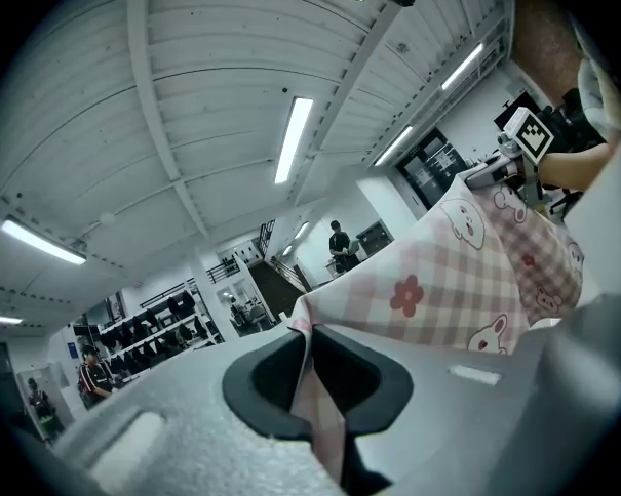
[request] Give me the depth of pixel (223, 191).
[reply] 2.1 m
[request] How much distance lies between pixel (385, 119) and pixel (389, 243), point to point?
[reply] 2.6 m
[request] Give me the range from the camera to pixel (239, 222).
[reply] 3.0 m
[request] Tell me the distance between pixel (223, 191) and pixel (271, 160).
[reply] 0.9 m
